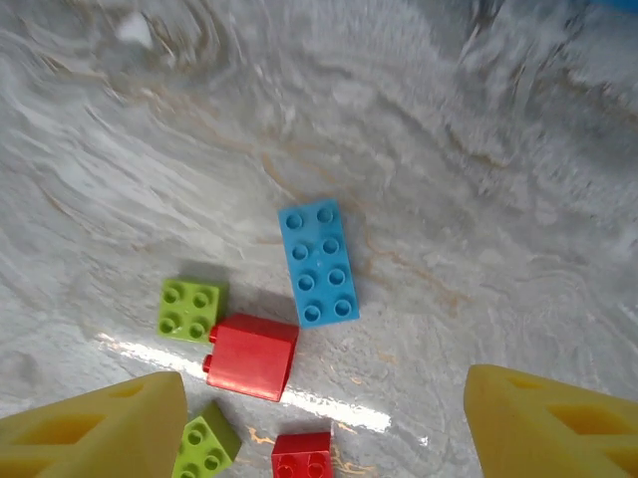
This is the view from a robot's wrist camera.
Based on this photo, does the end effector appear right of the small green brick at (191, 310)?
yes

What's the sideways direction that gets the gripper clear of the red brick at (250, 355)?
right

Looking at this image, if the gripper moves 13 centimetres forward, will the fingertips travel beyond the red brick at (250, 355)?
yes

